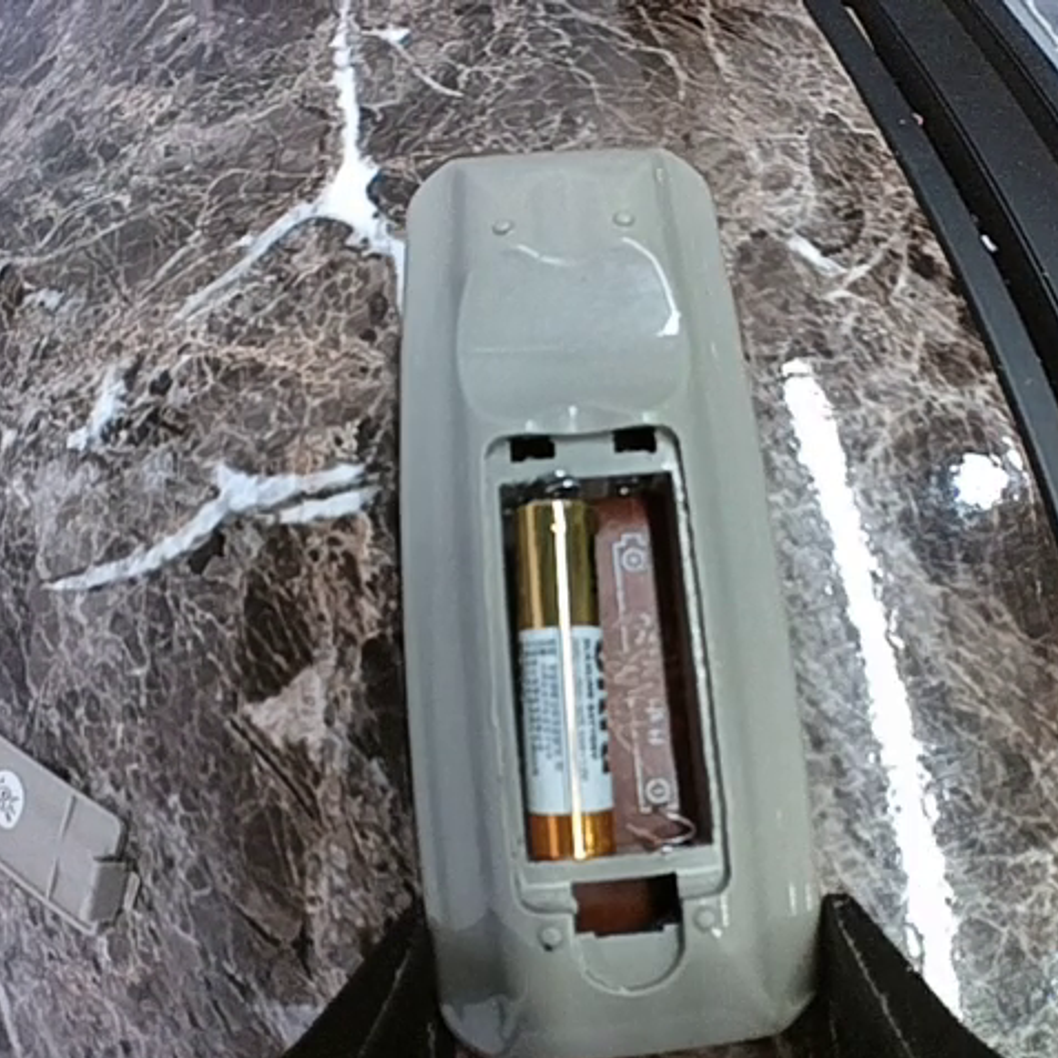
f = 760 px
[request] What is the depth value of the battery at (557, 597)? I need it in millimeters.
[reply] approx. 89mm
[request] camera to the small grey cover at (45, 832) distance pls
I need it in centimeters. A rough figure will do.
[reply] approx. 10cm
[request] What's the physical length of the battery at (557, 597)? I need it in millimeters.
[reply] approx. 42mm
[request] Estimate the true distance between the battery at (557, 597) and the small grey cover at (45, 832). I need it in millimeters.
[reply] approx. 107mm
